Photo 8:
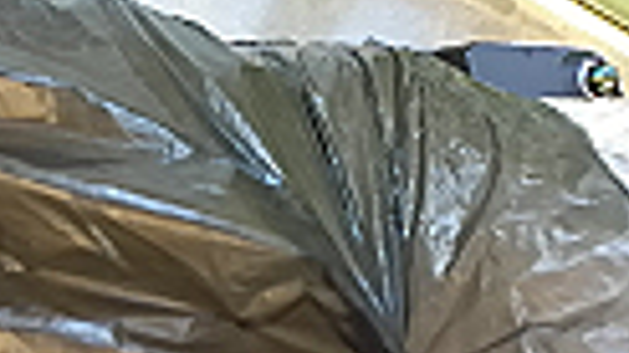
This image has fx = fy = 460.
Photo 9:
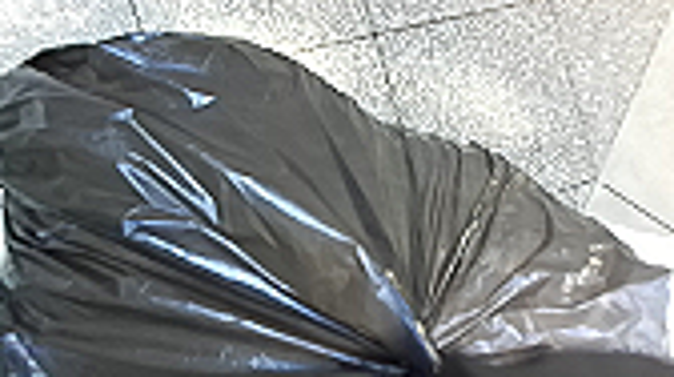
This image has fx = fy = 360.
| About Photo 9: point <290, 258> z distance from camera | 5 in. |
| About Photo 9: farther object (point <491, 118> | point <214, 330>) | Point <491, 118>. |
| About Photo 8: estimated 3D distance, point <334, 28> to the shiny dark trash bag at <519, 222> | 30 in. |
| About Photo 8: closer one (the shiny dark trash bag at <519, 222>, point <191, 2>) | The shiny dark trash bag at <519, 222>. |
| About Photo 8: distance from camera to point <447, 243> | 5 in. |
